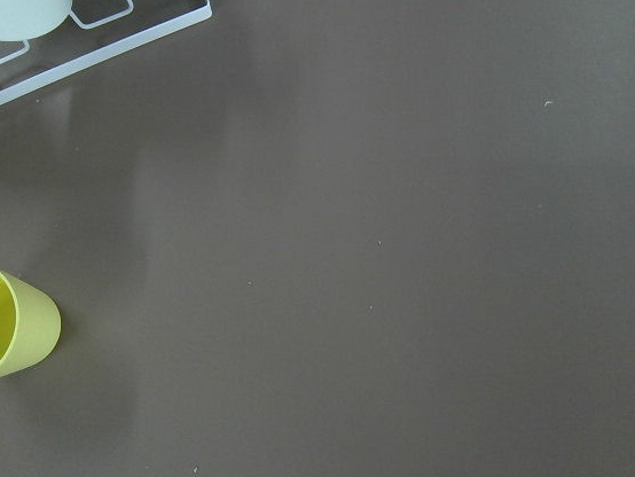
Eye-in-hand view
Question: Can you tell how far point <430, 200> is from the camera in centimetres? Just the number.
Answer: 40.8

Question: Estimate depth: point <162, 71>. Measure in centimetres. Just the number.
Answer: 42.1

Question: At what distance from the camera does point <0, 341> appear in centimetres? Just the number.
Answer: 37.2

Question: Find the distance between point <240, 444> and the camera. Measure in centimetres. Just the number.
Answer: 36.7

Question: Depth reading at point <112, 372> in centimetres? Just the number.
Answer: 37.3

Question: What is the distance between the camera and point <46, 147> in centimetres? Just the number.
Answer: 40.5

